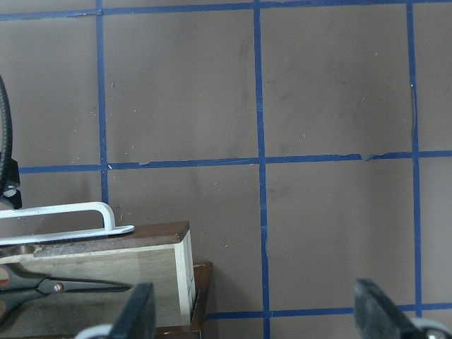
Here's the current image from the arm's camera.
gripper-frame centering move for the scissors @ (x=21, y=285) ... 21.7 centimetres left; 7.2 centimetres down.
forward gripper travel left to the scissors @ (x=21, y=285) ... 15.3 centimetres.
